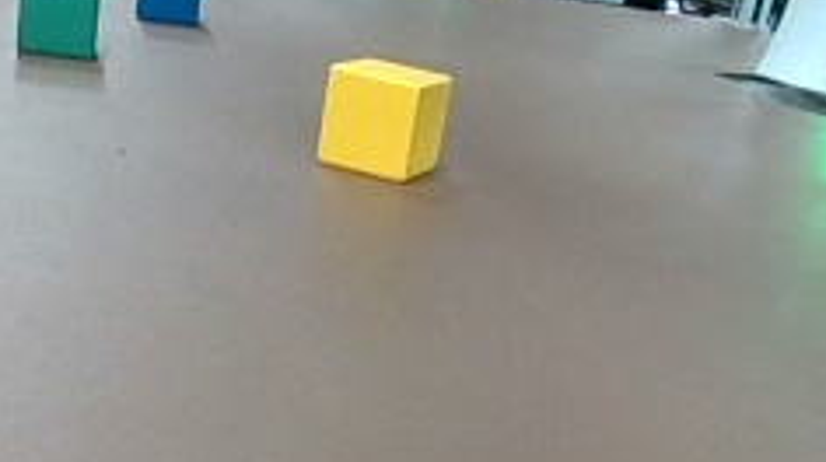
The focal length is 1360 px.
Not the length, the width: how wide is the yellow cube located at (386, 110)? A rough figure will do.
It's about 6 cm across.

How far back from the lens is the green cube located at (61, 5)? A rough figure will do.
Depth: 87 cm.

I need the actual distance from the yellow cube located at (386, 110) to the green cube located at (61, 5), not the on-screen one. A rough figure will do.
Straight line: 30 cm.

